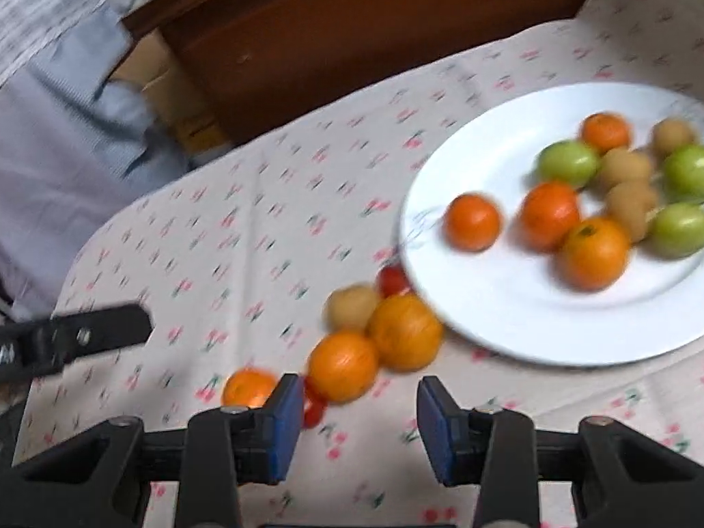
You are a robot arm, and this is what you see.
If this image were projected onto a thin translucent screen, which side of the red tomato located at (390, 278) would the green fruit located at (683, 229) seem to be on, left or right, to someone standing beside the projector?
Answer: Right.
Would the test x < width / 2 evaluate to true for the green fruit located at (683, 229)?
Answer: No.
For someone looking through this camera's viewfinder, is the white plate located at (504, 299) on their left or right?
Answer: Right.
For a narrow frame that holds only half the photo, left or right, which half should go in so the white plate located at (504, 299) is excluded?
Answer: Left.
